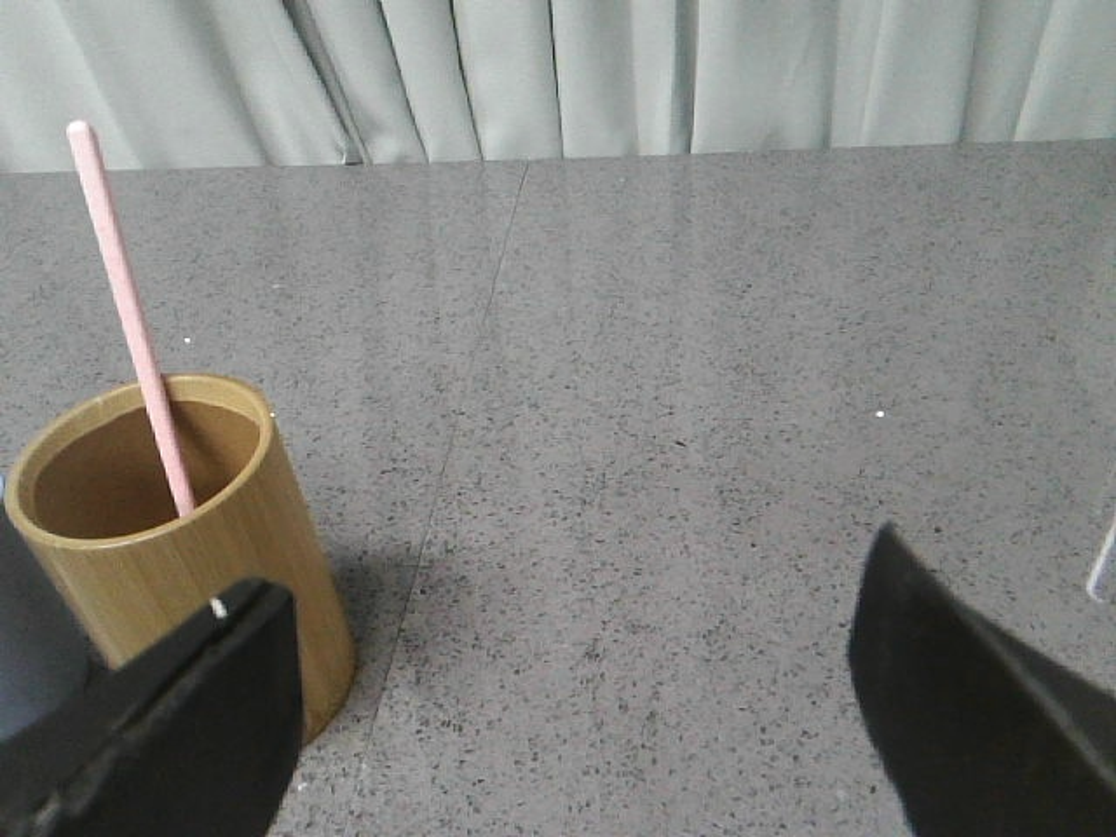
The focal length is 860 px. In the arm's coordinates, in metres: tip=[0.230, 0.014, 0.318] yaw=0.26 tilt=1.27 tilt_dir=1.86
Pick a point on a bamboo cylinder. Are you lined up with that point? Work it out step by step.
Bamboo cylinder: at (133, 567)
Where the gripper would land if lowered vertically: below the image
Gap right in the image ≈ -0.136 m
Gap up in the image ≈ 0.097 m
Image right, in the arm's axes = (cos(yaw), sin(yaw)) = (cos(0.26), sin(0.26)) = (0.966, 0.257)
Image up, in the arm's axes = (-sin(yaw), cos(yaw)) = (-0.257, 0.966)
Move = gap right · image right + gap up · image up = -0.136 · (0.966, 0.257) + 0.097 · (-0.257, 0.966) = (-0.156, 0.059) m
Goal = tip + move = (0.230, 0.014) + (-0.156, 0.059) = (0.074, 0.073) m
Length of the move = √((-0.156)² + 0.059²) = 0.167 m
Lined up (within 0.02 m)? 0.167 ≥ 0.02, so no
